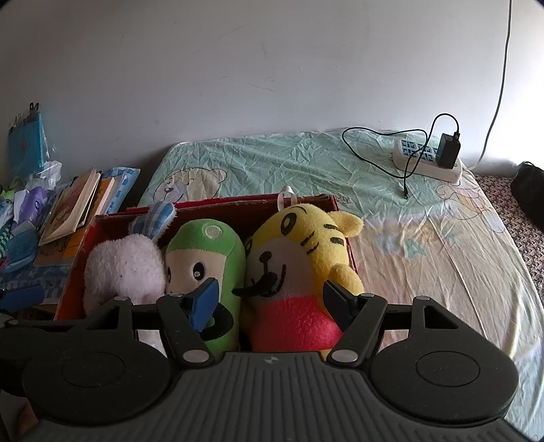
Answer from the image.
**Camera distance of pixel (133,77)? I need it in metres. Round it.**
0.48 metres

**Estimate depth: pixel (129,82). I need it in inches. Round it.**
19 inches

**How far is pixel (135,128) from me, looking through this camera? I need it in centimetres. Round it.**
58 centimetres

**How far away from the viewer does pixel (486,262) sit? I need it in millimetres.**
315 millimetres

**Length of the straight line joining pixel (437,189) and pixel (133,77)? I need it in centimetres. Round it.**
74 centimetres

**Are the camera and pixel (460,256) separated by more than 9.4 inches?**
yes

